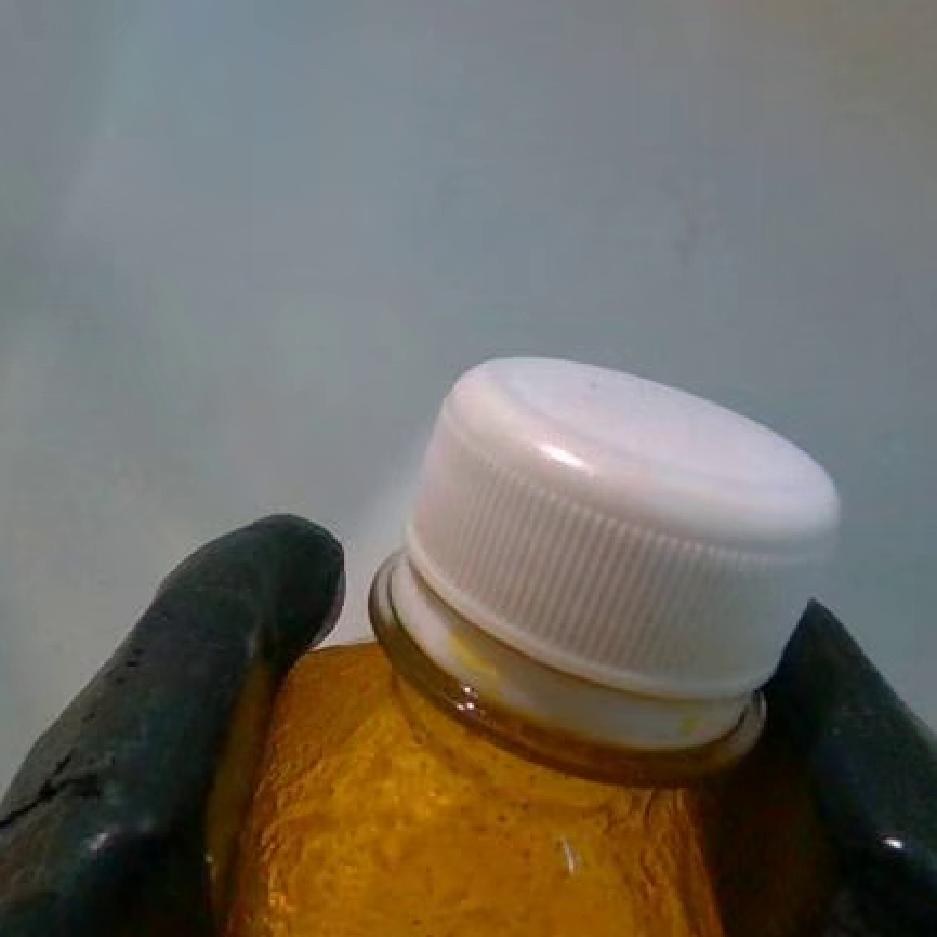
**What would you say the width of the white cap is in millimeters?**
31

